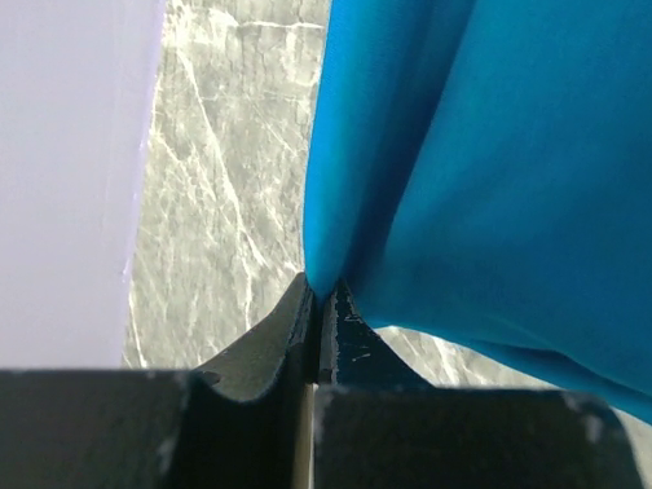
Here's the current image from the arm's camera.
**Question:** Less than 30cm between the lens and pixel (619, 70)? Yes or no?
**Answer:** Yes.

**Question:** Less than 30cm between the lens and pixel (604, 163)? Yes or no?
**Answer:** Yes.

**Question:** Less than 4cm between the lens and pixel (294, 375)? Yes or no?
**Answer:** No.

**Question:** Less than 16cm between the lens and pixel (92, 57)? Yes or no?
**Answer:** No.

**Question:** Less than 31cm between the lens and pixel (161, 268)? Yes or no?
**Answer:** No.

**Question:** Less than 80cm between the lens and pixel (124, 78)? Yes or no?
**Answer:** Yes.

